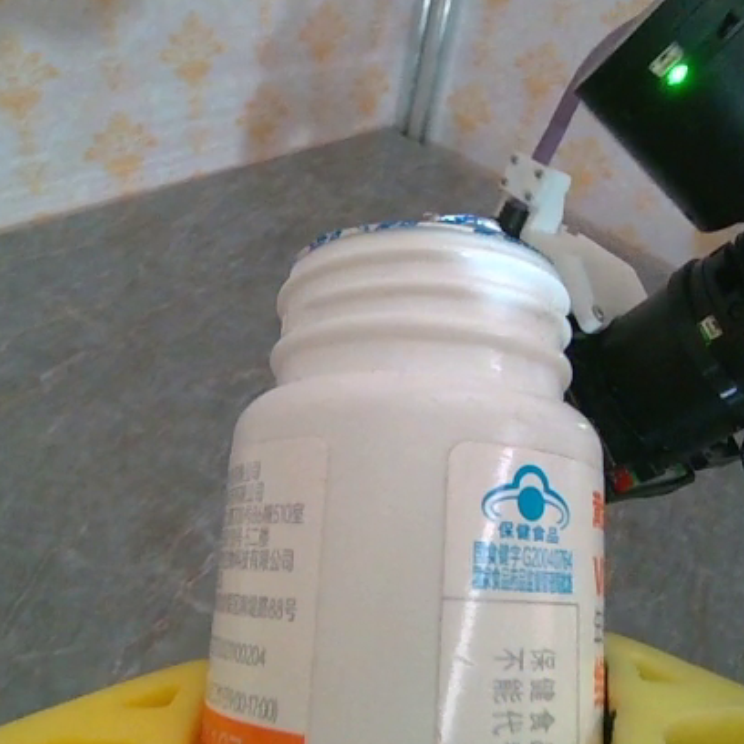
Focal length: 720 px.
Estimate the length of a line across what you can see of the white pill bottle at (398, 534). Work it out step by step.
True size ≈ 4.0 cm
Edges: (223, 534), (604, 534)
Size in the image = 604 − 223 = 381 px
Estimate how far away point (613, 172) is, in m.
0.683
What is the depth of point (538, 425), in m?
0.070
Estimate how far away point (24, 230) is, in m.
0.514
